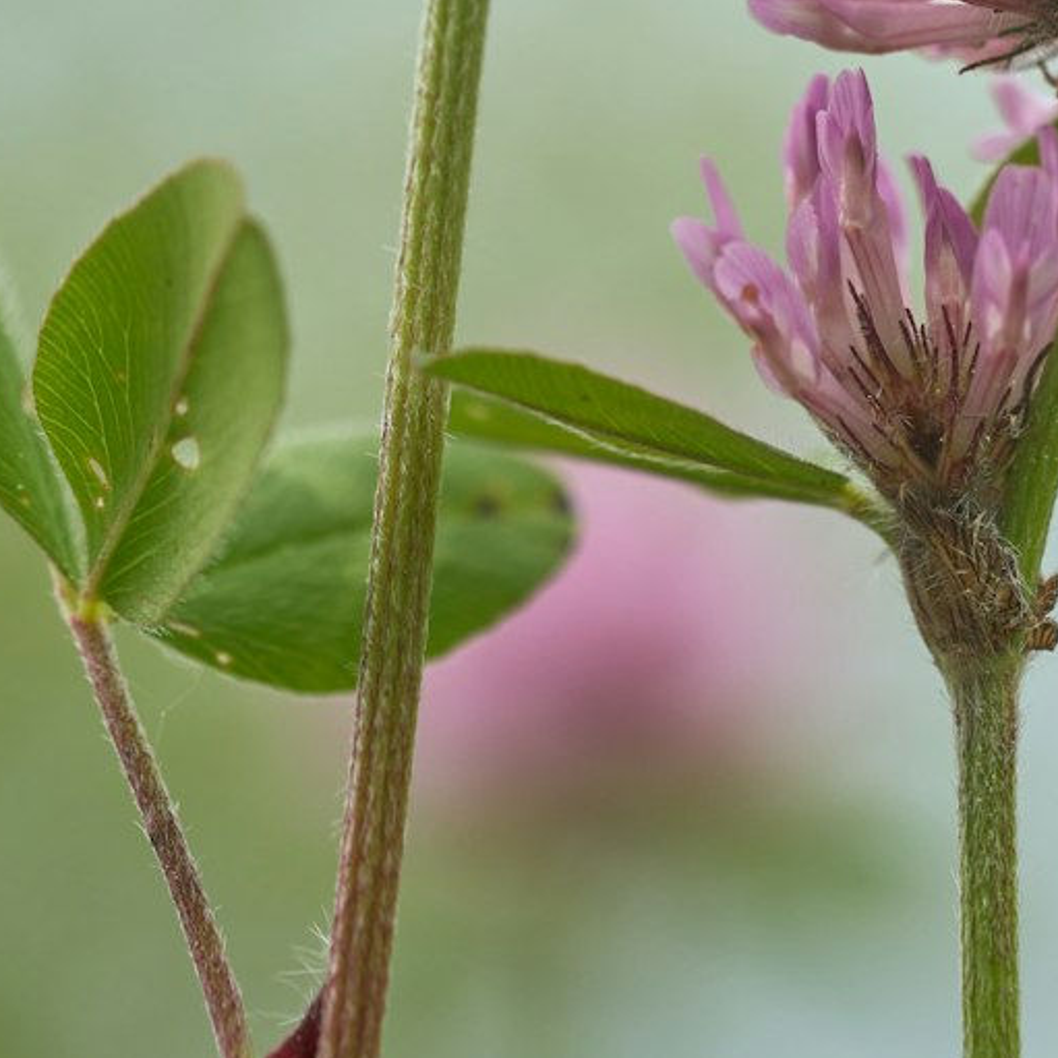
**Question:** Looking at this photo, what's the depth of the leaf with small hole @ <162, 381>? A rough figure will do. Tell me briefly.
**Answer:** 15 cm.

**Question:** Looking at this photo, what's the depth of the hairy green stem @ <406, 450>? A rough figure will do. Tell me briefly.
**Answer:** 15 cm.

**Question:** Determine whether the leaf with small hole @ <162, 381> is wider than 2.1 cm. (Y/N)
**Answer:** N

